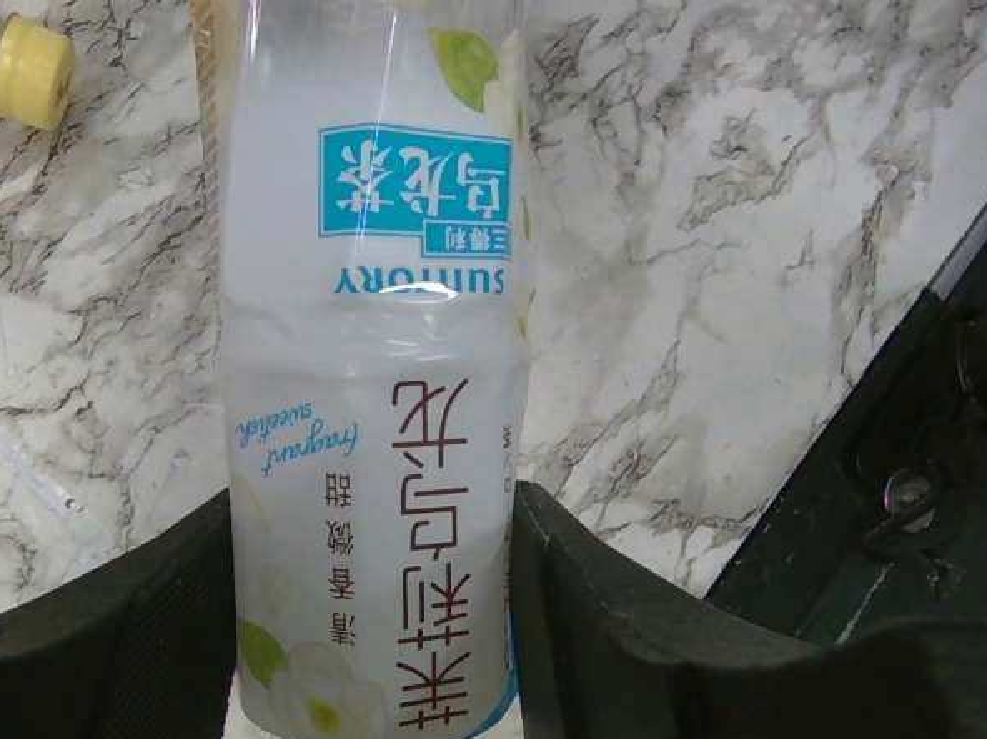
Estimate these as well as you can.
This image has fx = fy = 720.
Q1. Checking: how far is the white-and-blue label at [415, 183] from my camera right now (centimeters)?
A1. 11.1

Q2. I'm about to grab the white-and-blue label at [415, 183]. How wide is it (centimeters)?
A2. 1.6

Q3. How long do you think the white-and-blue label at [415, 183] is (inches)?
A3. 1.2

